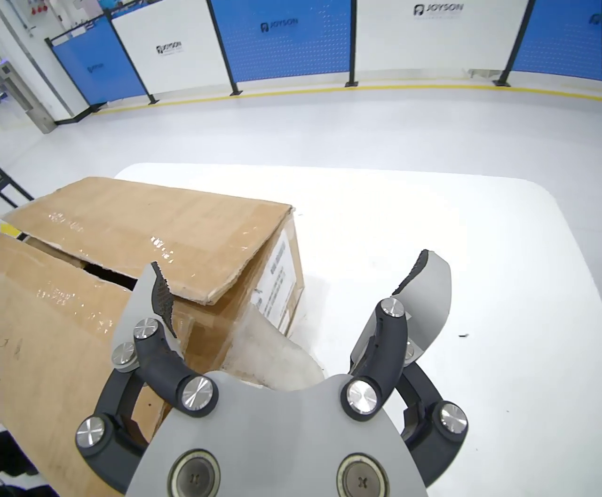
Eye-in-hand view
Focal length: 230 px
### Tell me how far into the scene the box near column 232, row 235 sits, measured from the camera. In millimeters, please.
191 mm

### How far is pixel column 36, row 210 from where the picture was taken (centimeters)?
27.0 cm

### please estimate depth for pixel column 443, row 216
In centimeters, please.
37.1 cm

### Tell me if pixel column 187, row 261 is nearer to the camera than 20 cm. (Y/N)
Y

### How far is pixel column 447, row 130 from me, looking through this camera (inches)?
64.3 in

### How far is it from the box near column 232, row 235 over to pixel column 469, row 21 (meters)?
2.968 m

